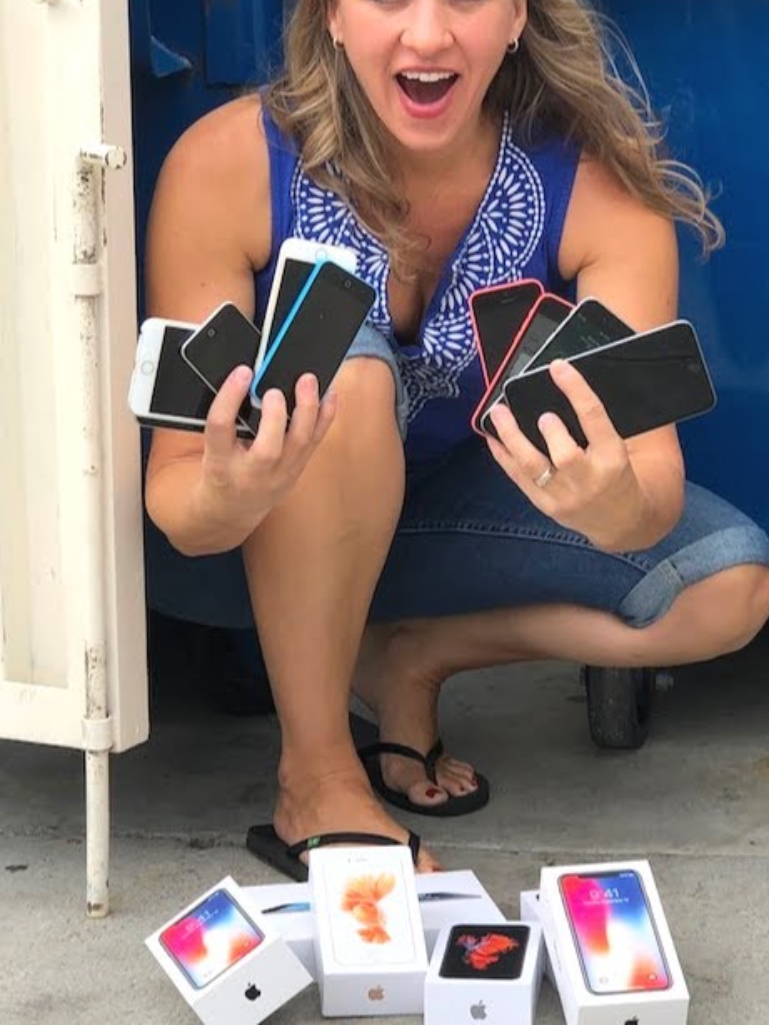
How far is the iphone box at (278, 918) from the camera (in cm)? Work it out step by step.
Opposite edges: (306, 884), (307, 969)
Real size ≈ 9.1 cm
Apparent size = √((307 − 306)² + (969 − 884)²) = 85 px
Focal length ≈ 2210 px
Depth = focal length × real size / apparent size = 2210 × 9.1 / 85 = 236.6 cm
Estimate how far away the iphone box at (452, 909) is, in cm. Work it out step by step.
Opposite edges: (422, 926), (504, 914)
Real size ≈ 9.0 cm
Apparent size = √((504 − 422)² + (926 − 914)²) = 83 px
Depth = focal length × real size / apparent size = 2210 × 9.0 / 83 = 239.6 cm
